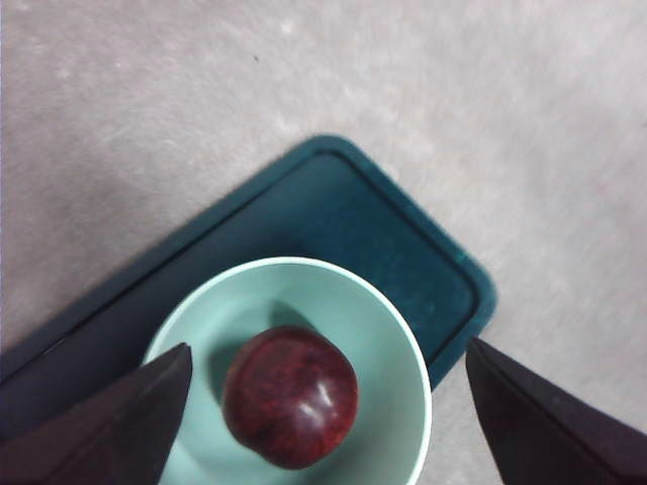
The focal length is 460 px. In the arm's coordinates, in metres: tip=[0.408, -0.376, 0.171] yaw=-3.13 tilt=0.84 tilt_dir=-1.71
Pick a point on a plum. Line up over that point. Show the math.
Plum: at (290, 395)
Where the gripper would land: (302, 399)
Offset right in the picture ~ -0.005 m
Offset up in the picture ~ 0.001 m
Picture right, in the arm's axes = (cos(yaw), sin(yaw)) = (cos(-3.13), sin(-3.13)) = (-1.000, -0.012)
Picture up, in the arm's axes = (-sin(yaw), cos(yaw)) = (0.012, -1.000)
Move = offset right * picture right + offset up * picture up = -0.005 * (-1.000, -0.012) + 0.001 * (0.012, -1.000) = (0.005, -0.001) m
New position = tip + move = (0.408, -0.376) + (0.005, -0.001) = (0.413, -0.377) m
Length of the move = sqrt(0.005**2 + (-0.001)**2) = 0.005 m
Lined up before moving (within 0.02 m)? 0.005 < 0.02, so yes
